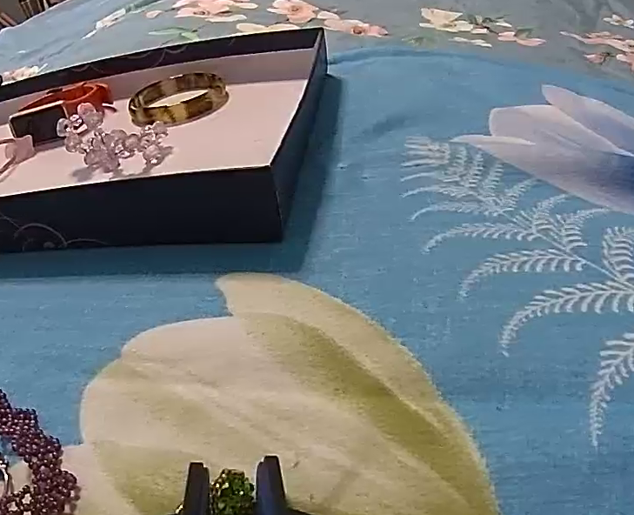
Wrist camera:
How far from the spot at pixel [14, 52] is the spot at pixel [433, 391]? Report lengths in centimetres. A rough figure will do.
around 124 centimetres
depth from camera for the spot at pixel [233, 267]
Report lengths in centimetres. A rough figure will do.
around 19 centimetres
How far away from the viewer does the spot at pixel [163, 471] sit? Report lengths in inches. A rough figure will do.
around 5 inches
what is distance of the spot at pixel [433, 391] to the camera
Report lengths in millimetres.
around 139 millimetres
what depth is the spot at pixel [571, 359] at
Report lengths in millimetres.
around 143 millimetres
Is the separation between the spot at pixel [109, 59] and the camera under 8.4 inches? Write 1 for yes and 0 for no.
0
